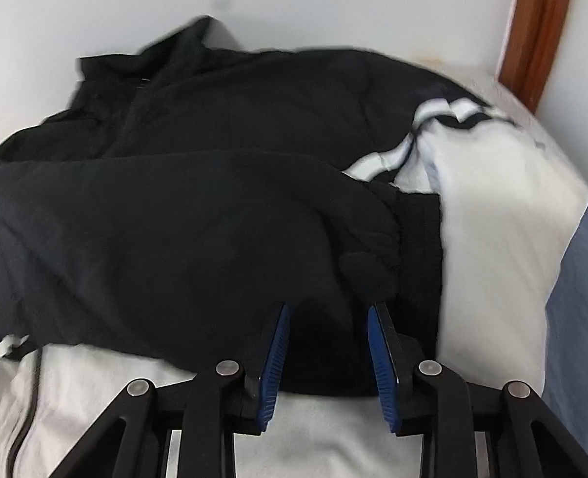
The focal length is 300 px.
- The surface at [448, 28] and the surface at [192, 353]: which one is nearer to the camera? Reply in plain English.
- Of the surface at [448, 28] and the surface at [192, 353], the one in front from the camera's view is the surface at [192, 353].
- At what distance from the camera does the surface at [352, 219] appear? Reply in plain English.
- Along the camera's viewing axis, the surface at [352, 219] is 15.2 cm out.
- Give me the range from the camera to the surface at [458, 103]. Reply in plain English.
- The camera depth at the surface at [458, 103] is 19.6 cm.
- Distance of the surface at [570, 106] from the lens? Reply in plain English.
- The surface at [570, 106] appears at a camera distance of 23.8 cm.
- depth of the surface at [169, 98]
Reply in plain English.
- Seen from the camera, the surface at [169, 98] lies at a depth of 28.1 cm.
